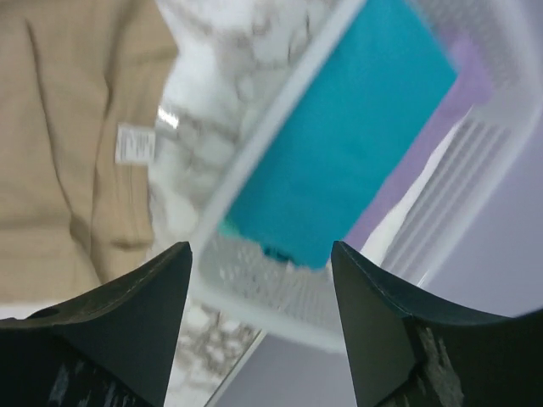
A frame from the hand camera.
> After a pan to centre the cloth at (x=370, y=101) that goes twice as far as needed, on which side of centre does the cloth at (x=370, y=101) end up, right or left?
Left
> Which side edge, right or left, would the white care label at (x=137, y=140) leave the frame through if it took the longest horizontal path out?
Right
